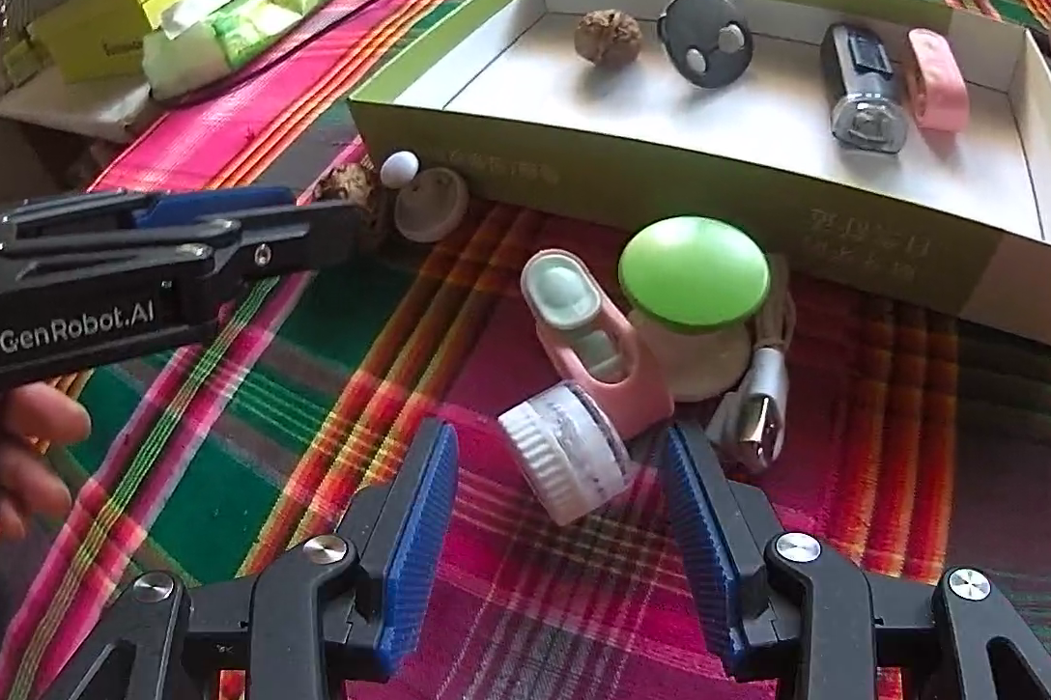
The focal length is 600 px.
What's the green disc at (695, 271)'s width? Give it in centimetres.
3.3 cm
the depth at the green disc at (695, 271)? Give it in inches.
4.9 in
